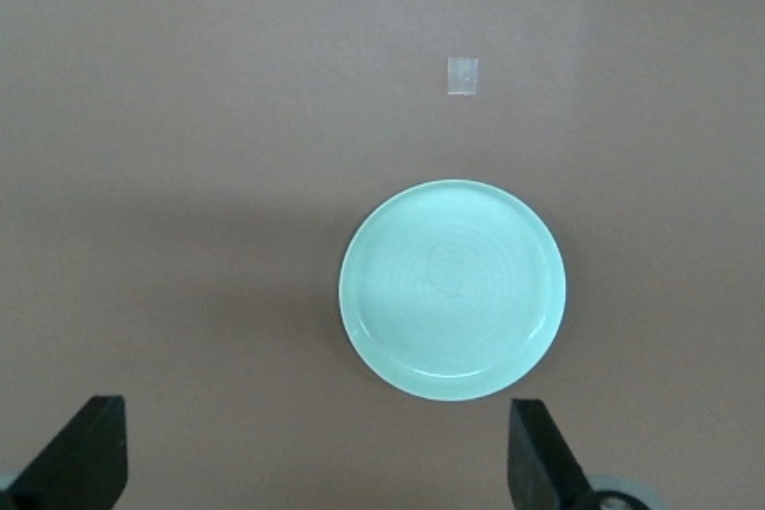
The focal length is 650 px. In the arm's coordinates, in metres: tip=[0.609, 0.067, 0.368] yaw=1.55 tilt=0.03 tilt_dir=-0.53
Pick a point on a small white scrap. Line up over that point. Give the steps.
Small white scrap: at (462, 67)
Where the gripper would land: (356, 191)
Error right in the image ≈ 0.088 m
Error up in the image ≈ 0.098 m
Image right, in the arm's axes = (cos(yaw), sin(yaw)) = (cos(1.55), sin(1.55)) = (0.021, 1.000)
Image up, in the arm's axes = (-sin(yaw), cos(yaw)) = (-1.000, 0.021)
Move = error right × image right + error up × image up = 0.088 × (0.021, 1.000) + 0.098 × (-1.000, 0.021) = (-0.096, 0.090) m
New position = tip + move = (0.609, 0.067) + (-0.096, 0.090) = (0.513, 0.157) m
Length of the move = √((-0.096)² + 0.090²) = 0.132 m
Lined up already (within 0.02 m)? 0.132 ≥ 0.02, so no
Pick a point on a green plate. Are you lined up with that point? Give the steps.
Green plate: at (453, 269)
Where the gripper would land: (356, 191)
Error right in the image ≈ 0.079 m
Error up in the image ≈ -0.067 m
Image right, in the arm's axes = (cos(yaw), sin(yaw)) = (cos(1.55), sin(1.55)) = (0.021, 1.000)
Image up, in the arm's axes = (-sin(yaw), cos(yaw)) = (-1.000, 0.021)
Move = error right × image right + error up × image up = 0.079 × (0.021, 1.000) + (-0.067) × (-1.000, 0.021) = (0.069, 0.078) m
New position = tip + move = (0.609, 0.067) + (0.069, 0.078) = (0.678, 0.145) m
Length of the move = √(0.069² + 0.078²) = 0.104 m
Lined up (within 0.02 m)? 0.104 ≥ 0.02, so no
